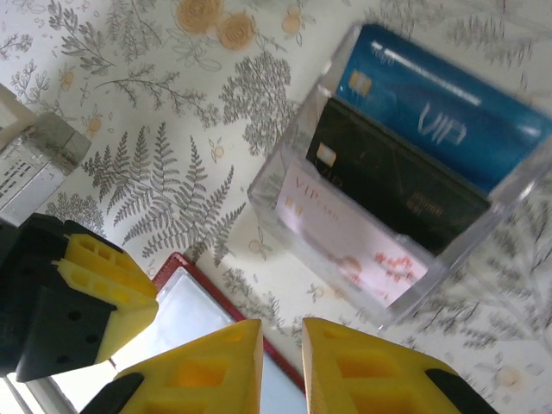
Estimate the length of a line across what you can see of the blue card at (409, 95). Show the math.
Actual size ≈ 8.6 cm
Opposite edges: (348, 62), (523, 158)
Size in pixels = √((523 − 348)² + (158 − 62)²) = 200 px
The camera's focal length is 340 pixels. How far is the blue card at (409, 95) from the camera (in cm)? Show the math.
Depth = focal length × actual size / size in pixels = 340 × 8.6 / 200 = 14.6 cm
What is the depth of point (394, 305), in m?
0.18
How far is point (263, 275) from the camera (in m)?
0.23
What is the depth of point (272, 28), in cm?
23.8
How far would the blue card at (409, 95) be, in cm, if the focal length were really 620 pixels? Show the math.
Depth = focal length × actual size / size in pixels = 620 × 8.6 / 200 = 26.7 cm
